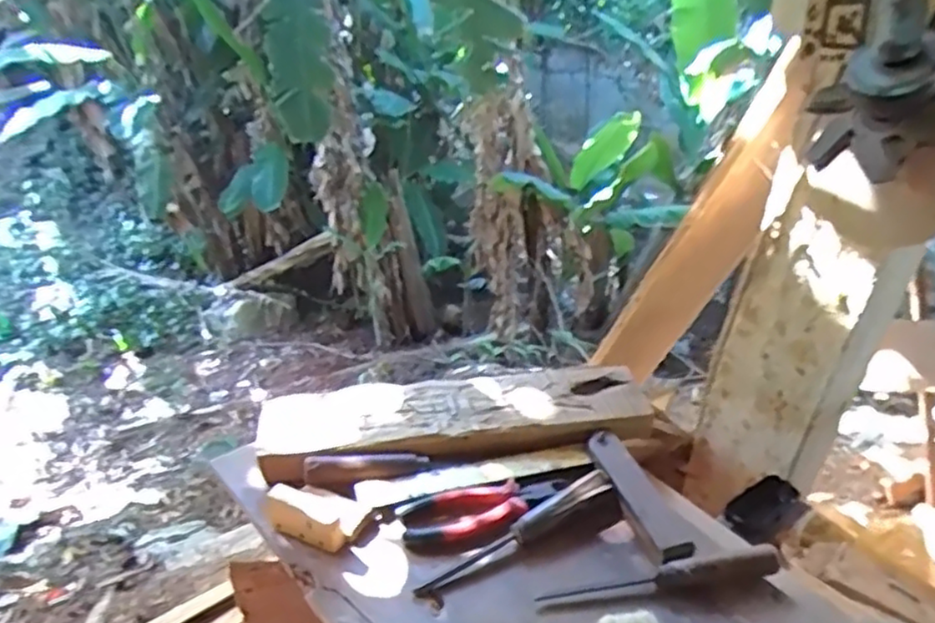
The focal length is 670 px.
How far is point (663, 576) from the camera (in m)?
0.634
